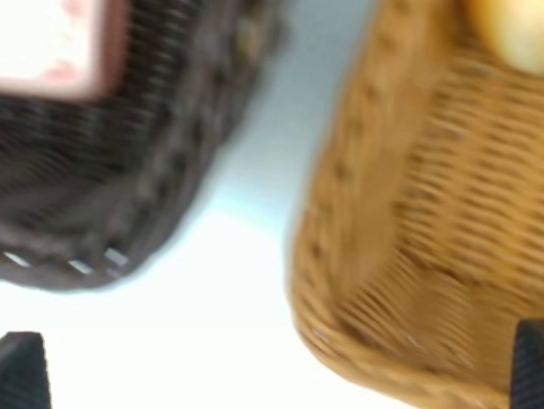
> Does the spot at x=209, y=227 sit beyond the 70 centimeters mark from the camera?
nope
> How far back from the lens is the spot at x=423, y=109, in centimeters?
approximately 26.2 centimeters
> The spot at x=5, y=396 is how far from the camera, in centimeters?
approximately 10.8 centimeters
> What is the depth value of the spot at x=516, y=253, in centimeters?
approximately 27.0 centimeters
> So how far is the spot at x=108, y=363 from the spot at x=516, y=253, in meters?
approximately 0.169 meters
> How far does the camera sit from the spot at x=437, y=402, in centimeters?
approximately 21.7 centimeters
